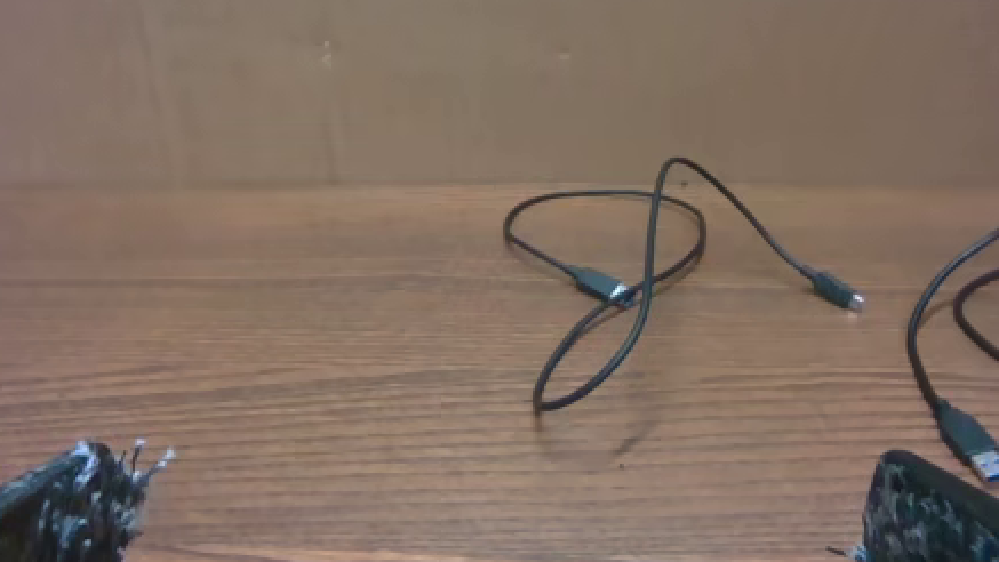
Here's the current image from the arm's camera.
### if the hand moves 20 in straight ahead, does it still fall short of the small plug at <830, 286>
Nope.

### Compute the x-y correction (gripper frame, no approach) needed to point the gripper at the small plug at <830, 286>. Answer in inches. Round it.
8 right and 6 down

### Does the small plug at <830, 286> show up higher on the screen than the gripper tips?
Yep.

